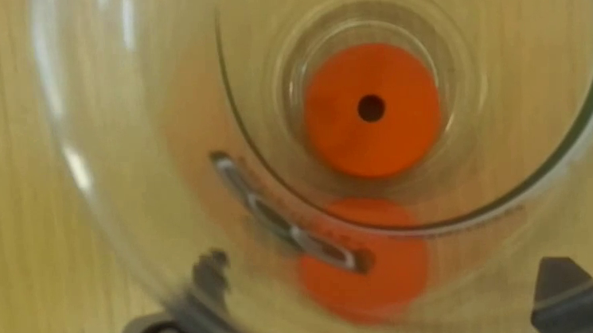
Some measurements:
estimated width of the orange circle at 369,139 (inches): 1.4
